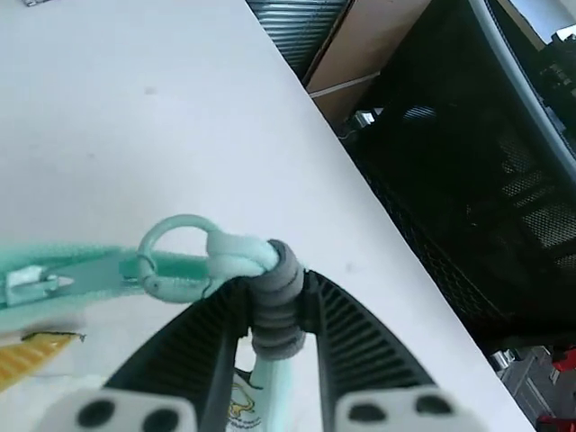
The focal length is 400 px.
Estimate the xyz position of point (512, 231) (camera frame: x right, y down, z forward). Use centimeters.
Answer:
(27.5, 2.0, 52.3)

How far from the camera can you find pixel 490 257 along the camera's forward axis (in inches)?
22.89

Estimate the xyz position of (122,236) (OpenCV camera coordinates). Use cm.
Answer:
(-14.1, 1.6, 32.6)

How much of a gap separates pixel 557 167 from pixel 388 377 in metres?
0.413

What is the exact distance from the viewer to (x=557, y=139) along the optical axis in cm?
40.8

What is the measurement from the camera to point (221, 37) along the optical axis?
1.605 feet

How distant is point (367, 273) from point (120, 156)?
269 mm

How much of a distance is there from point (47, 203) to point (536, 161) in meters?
0.466

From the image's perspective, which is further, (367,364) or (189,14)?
(189,14)

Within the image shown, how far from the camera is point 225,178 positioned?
1.314 feet

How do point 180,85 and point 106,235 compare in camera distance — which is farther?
point 180,85

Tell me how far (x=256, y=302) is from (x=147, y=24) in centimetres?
41.9

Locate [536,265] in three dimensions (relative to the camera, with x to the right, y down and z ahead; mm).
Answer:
(306, 62, 523)

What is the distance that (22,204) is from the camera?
0.300 meters

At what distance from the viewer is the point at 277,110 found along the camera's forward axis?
48.1 centimetres

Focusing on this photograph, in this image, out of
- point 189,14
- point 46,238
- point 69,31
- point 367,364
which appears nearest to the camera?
point 367,364

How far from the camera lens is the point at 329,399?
0.083 m

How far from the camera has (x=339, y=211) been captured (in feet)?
1.500

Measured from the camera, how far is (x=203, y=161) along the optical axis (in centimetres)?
39.7

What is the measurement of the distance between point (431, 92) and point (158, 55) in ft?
1.083

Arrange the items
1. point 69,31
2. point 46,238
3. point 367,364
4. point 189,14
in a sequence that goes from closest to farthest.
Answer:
point 367,364 < point 46,238 < point 69,31 < point 189,14

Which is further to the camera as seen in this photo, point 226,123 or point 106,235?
point 226,123

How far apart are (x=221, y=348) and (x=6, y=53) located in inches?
14.96
